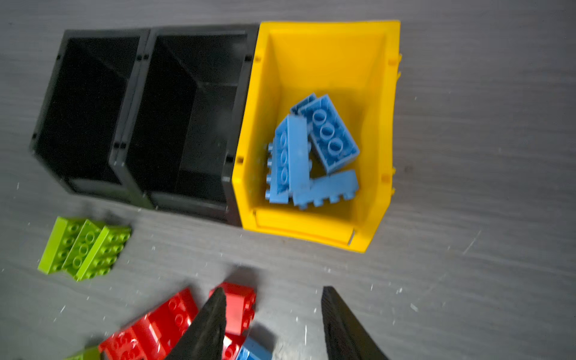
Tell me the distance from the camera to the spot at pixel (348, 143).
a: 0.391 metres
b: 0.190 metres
b
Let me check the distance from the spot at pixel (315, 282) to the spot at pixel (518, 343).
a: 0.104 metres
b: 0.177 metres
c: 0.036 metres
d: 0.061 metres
b
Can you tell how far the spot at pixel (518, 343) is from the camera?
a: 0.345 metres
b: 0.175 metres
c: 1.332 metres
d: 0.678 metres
b
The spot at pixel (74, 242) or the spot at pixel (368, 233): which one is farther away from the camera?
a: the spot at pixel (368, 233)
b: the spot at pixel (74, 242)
b
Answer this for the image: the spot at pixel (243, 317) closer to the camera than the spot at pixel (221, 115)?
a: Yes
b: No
a
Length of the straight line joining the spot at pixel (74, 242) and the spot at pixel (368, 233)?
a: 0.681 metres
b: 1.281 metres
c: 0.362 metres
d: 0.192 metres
c
